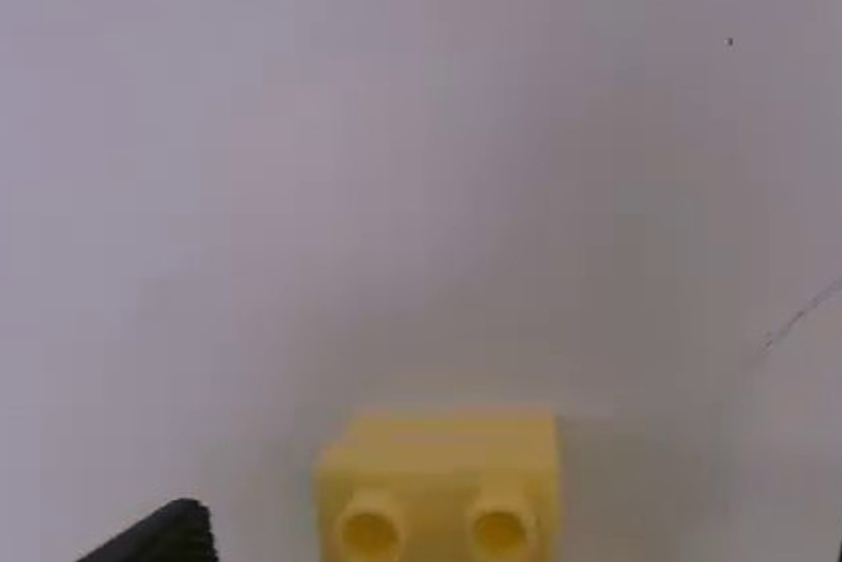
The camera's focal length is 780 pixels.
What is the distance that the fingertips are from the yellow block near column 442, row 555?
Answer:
0.4in
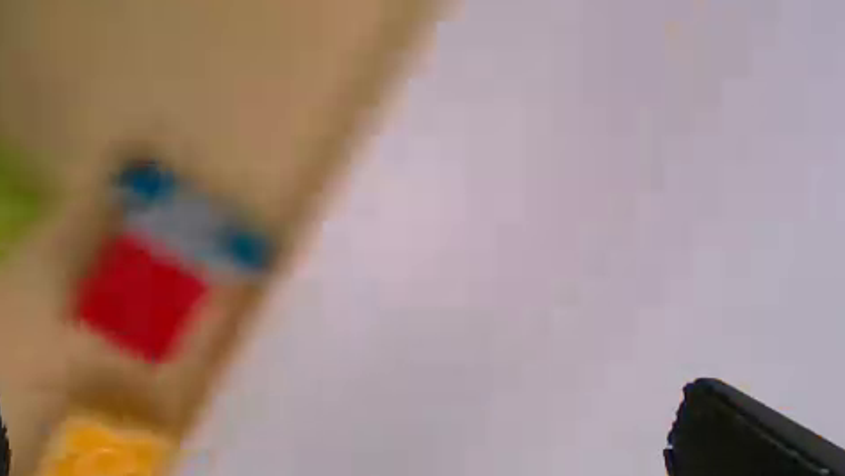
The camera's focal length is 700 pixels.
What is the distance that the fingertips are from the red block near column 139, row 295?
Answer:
5.1in
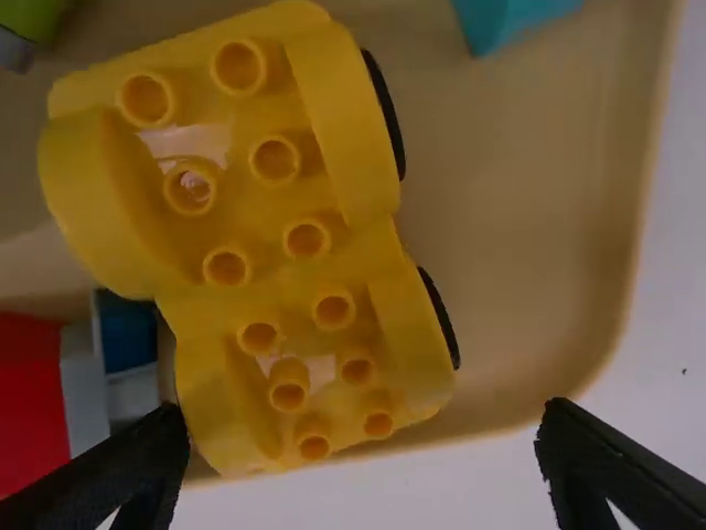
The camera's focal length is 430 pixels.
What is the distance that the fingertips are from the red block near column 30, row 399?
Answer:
2.9in
